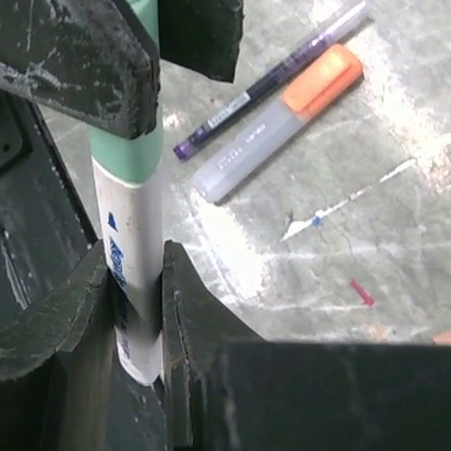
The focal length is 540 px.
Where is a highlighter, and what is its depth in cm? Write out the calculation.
Position in the image: (333, 72)
Endpoints: (200, 193), (353, 54)
Size in pixels = sqrt((353 - 200)**2 + (193 - 54)**2) = 207 px
Actual size ~ 11.7 cm
Depth = focal length * actual size / size in pixels = 540 * 11.7 / 207 = 30.5 cm
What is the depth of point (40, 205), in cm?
38.3
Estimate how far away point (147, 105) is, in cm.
7.1
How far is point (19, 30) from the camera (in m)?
0.072
